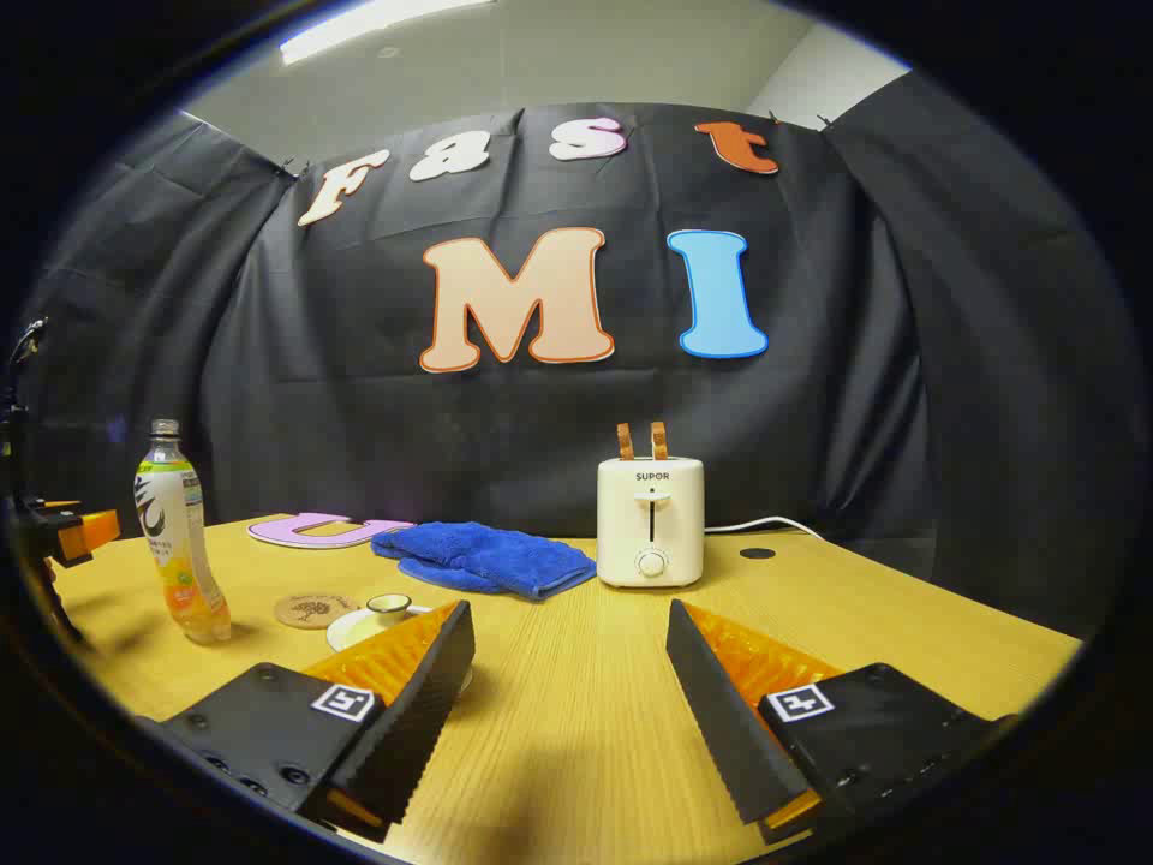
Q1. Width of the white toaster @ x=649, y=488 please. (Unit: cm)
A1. 12 cm

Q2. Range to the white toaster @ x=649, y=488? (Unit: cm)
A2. 41 cm

